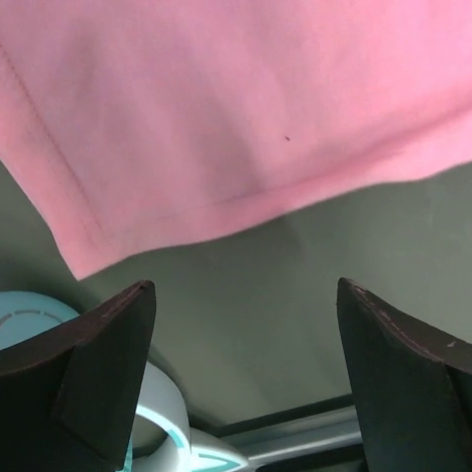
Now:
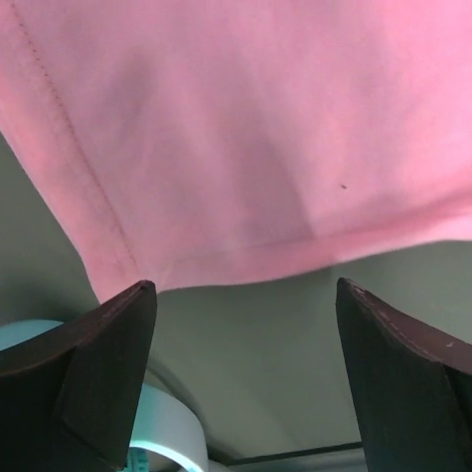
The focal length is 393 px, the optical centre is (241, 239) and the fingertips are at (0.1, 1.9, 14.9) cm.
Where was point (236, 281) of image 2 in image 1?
[198, 239]
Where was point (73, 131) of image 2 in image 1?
[31, 100]
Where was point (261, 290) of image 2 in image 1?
[223, 246]
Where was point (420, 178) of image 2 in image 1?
[356, 125]
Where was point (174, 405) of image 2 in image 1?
[156, 374]
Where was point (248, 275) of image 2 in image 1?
[209, 232]
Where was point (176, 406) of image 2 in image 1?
[158, 375]
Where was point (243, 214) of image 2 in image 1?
[198, 173]
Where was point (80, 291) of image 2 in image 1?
[51, 260]
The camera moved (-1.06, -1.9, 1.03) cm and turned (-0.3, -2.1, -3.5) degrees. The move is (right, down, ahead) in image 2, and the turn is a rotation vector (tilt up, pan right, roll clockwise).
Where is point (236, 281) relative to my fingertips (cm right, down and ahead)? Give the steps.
In image 1: (198, 239)
Lens distortion: small
Without the rotation = (198, 239) rotated by (0.3, 2.1, 3.5) degrees = (213, 235)
Disparity in y = 235 − 281 = -46 px
Pixels from centre = 235 − 239 = -4 px
Depth = (focal length × move down − pixels from centre × move ahead) ÷ disparity = (393 × (-1.9) − (-4) × 1.03) ÷ (-46) = (-746.7 − (-4.12)) ÷ (-46) = -742.58 ÷ (-46) = 16.1 cm
Right of the camera = (x − centre x) × depth ÷ focal length = (236 − 241) × 16.1 ÷ 393 = -0.2 cm
Down from the camera = (y − centre y) × depth ÷ focal length = (281 − 239) × 16.1 ÷ 393 = 1.7 cm
From the fingertips = (right, down, depth) − fingertips = (-0.2, 1.7, 16.1) − (0.1, 1.9, 14.9) = (-0.3, -0.2, 1.2) cm
Would the fingertips close on that exact spot? maybe
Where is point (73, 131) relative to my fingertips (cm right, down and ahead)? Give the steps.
In image 1: (31, 100)
Lens distortion: small
Without the rotation = (31, 100) rotated by (0.3, 2.1, 3.5) degrees = (57, 88)
Disparity in y = 88 − 131 = -43 px
Pixels from centre = 88 − 239 = -151 px
Depth = (focal length × move down − pixels from centre × move ahead) ÷ disparity = (393 × (-1.9) − (-151) × 1.03) ÷ (-43) = (-746.7 − (-155.53)) ÷ (-43) = -591.17 ÷ (-43) = 13.7 cm
Right of the camera = (x − centre x) × depth ÷ focal length = (73 − 241) × 13.7 ÷ 393 = -5.9 cm
Down from the camera = (y − centre y) × depth ÷ focal length = (131 − 239) × 13.7 ÷ 393 = -3.8 cm
From the fingertips = (right, down, depth) − fingertips = (-5.9, -3.8, 13.7) − (0.1, 1.9, 14.9) = (-6.0, -5.7, -1.2) cm
Would the fingertips close on that exact spot? no
